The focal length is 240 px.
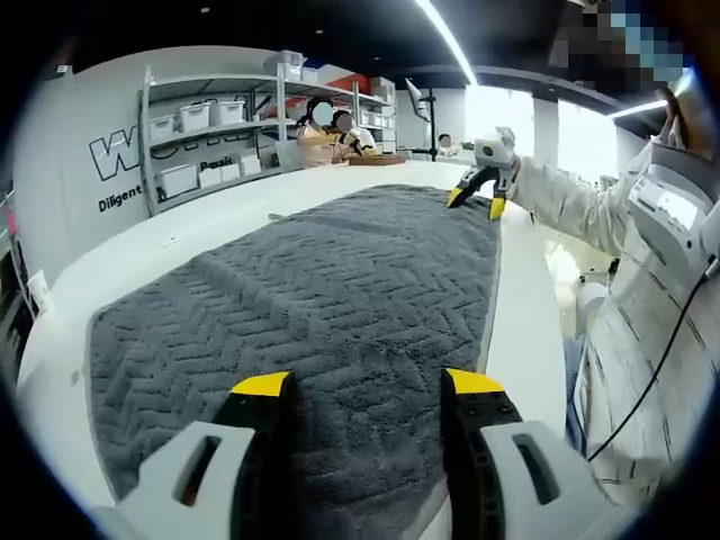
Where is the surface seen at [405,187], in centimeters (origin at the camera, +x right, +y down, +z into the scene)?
(10.9, -22.1, 60.0)

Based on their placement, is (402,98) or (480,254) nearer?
(480,254)

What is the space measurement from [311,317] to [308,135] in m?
1.72

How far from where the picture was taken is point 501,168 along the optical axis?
0.38m

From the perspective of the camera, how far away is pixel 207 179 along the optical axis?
183.1cm

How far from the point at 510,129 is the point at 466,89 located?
19.449 feet

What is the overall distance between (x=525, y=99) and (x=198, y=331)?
642.2 cm

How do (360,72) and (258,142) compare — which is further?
(360,72)

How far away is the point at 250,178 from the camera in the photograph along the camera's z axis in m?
2.22

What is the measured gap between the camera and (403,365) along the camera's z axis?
128 mm

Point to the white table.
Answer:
(135,253)

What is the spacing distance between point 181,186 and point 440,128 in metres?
5.48

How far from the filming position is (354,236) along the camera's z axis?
0.30m

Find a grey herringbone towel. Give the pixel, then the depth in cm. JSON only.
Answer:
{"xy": [304, 305], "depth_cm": 17.9}

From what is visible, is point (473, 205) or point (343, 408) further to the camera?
point (473, 205)

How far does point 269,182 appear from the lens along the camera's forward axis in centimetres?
92.5

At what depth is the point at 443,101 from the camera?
4498 millimetres

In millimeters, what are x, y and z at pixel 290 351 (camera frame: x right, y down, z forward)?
(-46, 51, 139)

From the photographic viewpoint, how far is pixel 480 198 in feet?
1.68
